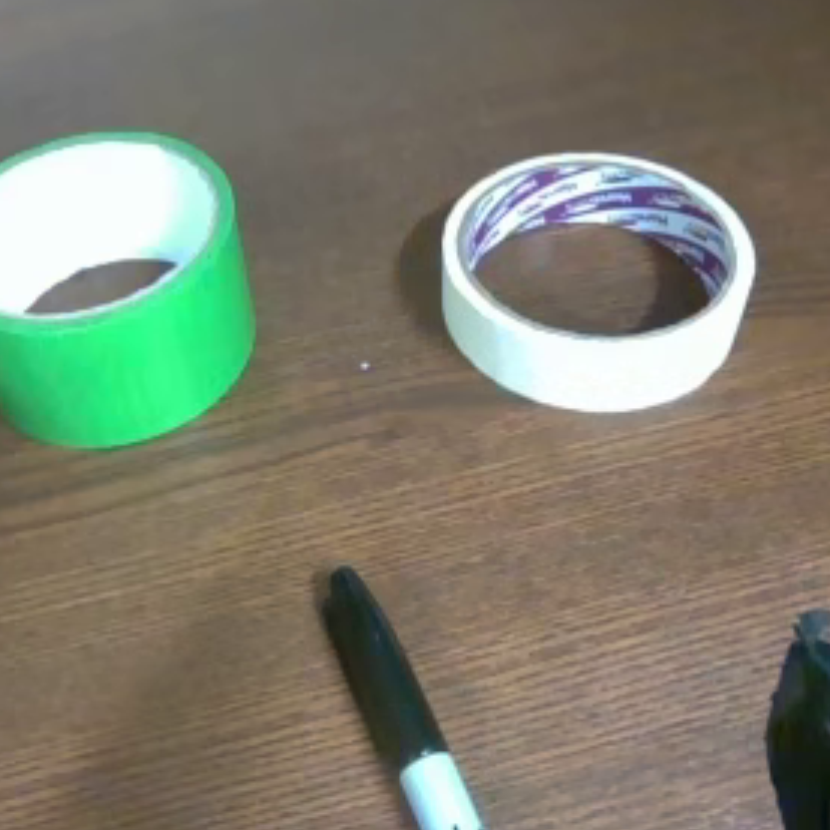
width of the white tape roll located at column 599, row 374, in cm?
around 8.5 centimetres
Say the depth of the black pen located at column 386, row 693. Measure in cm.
around 21.6 centimetres
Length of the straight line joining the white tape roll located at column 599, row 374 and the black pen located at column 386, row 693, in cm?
around 10.8 centimetres
